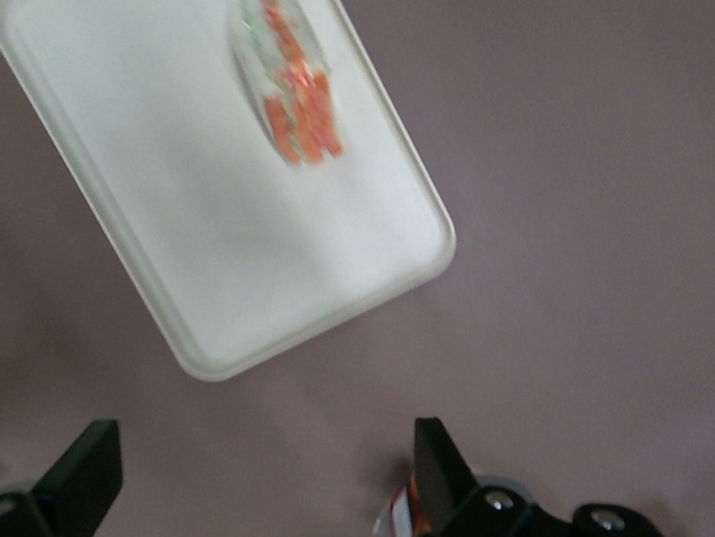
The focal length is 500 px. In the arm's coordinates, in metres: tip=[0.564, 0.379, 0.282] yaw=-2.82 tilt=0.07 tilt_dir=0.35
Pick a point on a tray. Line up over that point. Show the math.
Tray: pixel (169, 187)
Where the gripper would land: (318, 269)
Error right in the image ≈ -0.127 m
Error up in the image ≈ 0.073 m
Image right, in the arm's axes = (cos(yaw), sin(yaw)) = (cos(-2.82), sin(-2.82)) = (-0.949, -0.316)
Image up, in the arm's axes = (-sin(yaw), cos(yaw)) = (0.316, -0.949)
Move = error right * image right + error up * image up = -0.127 * (-0.949, -0.316) + 0.073 * (0.316, -0.949) = (0.144, -0.029) m
New position = tip + move = (0.564, 0.379) + (0.144, -0.029) = (0.708, 0.350) m
Distance to move = sqrt(0.144^2 + (-0.029)^2) = 0.147 m
Lined up before moving (within 0.02 m)? 0.147 >= 0.02, so no
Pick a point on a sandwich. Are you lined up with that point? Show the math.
Sandwich: pixel (288, 81)
Where the gripper would land: (318, 269)
Error right in the image ≈ -0.022 m
Error up in the image ≈ 0.157 m
Image right, in the arm's axes = (cos(yaw), sin(yaw)) = (cos(-2.82), sin(-2.82)) = (-0.949, -0.316)
Image up, in the arm's axes = (-sin(yaw), cos(yaw)) = (0.316, -0.949)
Move = error right * image right + error up * image up = -0.022 * (-0.949, -0.316) + 0.157 * (0.316, -0.949) = (0.070, -0.142) m
New position = tip + move = (0.564, 0.379) + (0.070, -0.142) = (0.634, 0.237) m
Distance to move = sqrt(0.070^2 + (-0.142)^2) = 0.158 m
Lined up (within 0.02 m)? 0.158 >= 0.02, so no
